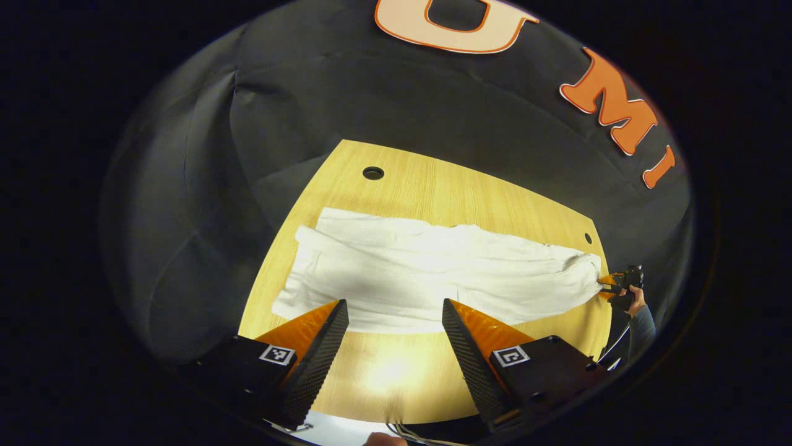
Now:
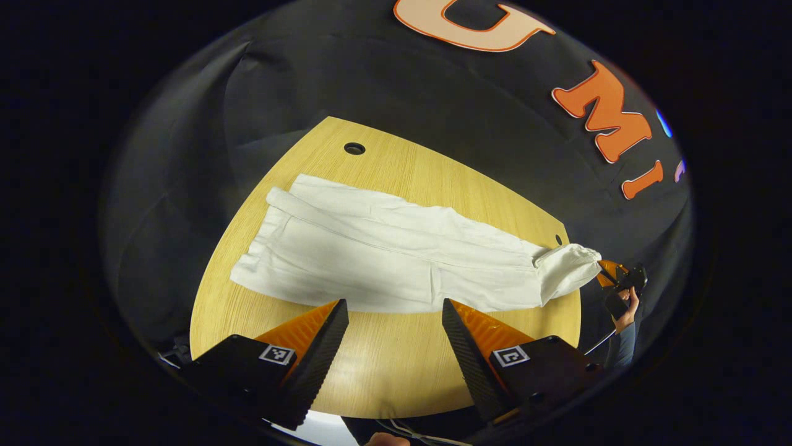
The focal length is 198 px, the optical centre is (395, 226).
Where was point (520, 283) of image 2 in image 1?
[548, 292]
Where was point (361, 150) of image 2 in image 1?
[380, 173]
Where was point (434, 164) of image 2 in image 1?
[455, 177]
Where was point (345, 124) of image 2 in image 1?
[361, 146]
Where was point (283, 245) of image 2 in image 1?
[317, 280]
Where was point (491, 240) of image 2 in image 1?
[518, 252]
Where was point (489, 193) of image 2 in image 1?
[513, 200]
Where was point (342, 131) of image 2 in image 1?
[358, 154]
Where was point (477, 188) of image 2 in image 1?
[501, 197]
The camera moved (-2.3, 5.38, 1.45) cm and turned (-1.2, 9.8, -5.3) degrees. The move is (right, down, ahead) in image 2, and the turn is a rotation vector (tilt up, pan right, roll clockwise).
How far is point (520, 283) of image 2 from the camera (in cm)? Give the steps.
Match in image 1: (548, 292)
Lens distortion: too large to triangulate
Depth ≈ 47.4 cm
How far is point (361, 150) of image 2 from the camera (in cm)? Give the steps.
Match in image 1: (380, 173)
Lens distortion: too large to triangulate
Depth ≈ 51.9 cm
